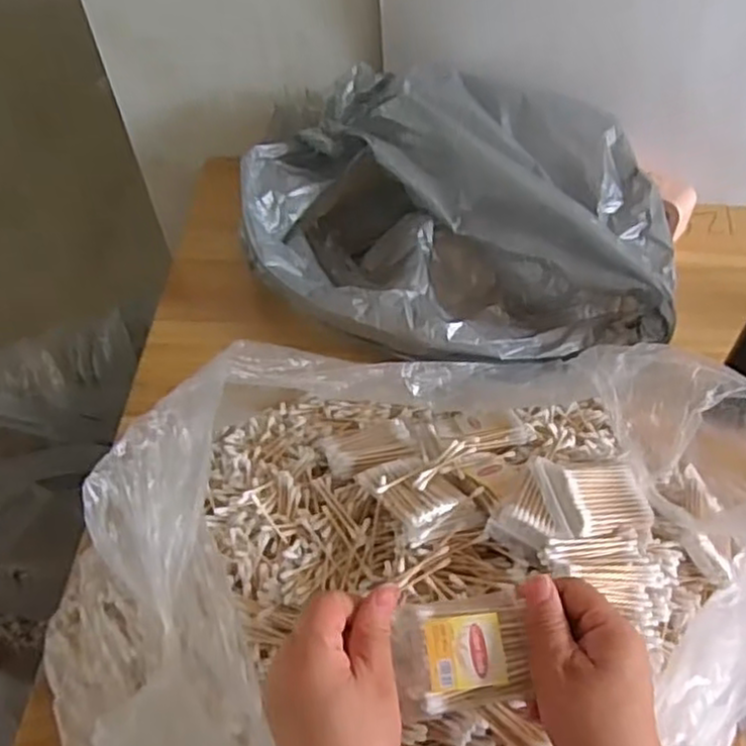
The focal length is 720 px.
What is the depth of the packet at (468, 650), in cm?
40.8
